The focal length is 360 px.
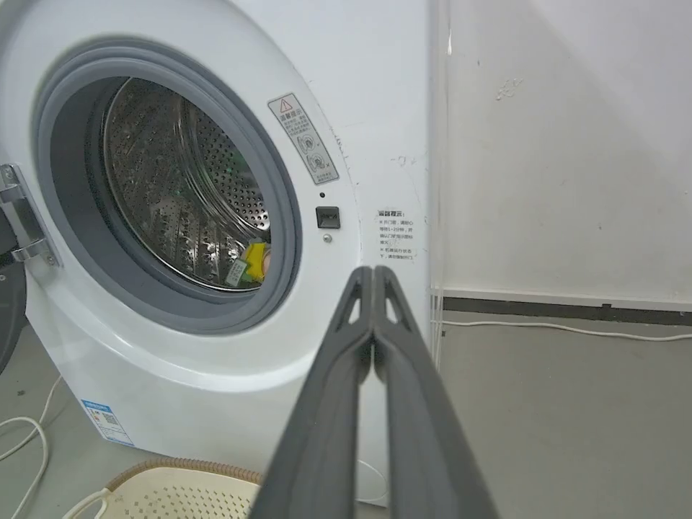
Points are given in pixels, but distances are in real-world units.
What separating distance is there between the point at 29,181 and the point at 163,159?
0.17 metres

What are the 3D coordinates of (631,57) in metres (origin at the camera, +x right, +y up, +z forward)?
(0.517, 0.367, 0.590)

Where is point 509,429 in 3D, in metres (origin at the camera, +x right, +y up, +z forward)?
(0.302, -0.315, 0.635)

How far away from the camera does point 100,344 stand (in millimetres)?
523

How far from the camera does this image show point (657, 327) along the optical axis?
0.78 m

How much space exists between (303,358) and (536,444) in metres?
0.47

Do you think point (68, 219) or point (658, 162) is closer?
point (68, 219)

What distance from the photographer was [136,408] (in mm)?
586

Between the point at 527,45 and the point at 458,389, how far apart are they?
27.21 inches

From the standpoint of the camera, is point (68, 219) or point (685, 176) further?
point (685, 176)

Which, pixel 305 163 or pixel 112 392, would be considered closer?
pixel 305 163

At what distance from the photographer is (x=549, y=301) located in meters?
0.84

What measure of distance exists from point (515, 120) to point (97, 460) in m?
1.06

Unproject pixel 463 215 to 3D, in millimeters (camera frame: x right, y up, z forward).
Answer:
(277, 104, 821)

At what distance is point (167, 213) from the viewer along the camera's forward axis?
0.59m

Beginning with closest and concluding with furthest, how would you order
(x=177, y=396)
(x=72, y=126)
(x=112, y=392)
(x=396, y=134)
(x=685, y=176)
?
(x=396, y=134) < (x=72, y=126) < (x=177, y=396) < (x=112, y=392) < (x=685, y=176)

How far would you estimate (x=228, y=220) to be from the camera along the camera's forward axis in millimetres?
727

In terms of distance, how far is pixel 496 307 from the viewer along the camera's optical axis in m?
0.90

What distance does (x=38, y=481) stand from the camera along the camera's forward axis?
2.147 feet

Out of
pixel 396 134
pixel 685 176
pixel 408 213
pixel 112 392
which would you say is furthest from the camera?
pixel 685 176

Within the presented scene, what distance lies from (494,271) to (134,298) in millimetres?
755

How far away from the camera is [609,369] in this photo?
0.71m

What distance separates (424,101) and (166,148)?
1.516 ft
